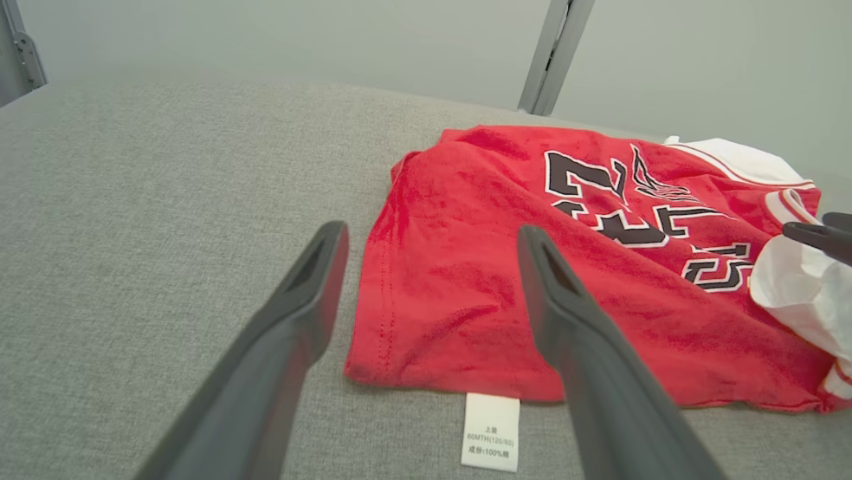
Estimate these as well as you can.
[request] Any idea how wide the white care label at pixel (491, 431) is? Use meters.
[reply] It measures about 0.025 meters.
[request] When you look at this picture and think about how far things are from the camera, which would you say is nearer, the white care label at pixel (491, 431) or the jersey at pixel (660, 214)?
[reply] The nearer one is the white care label.
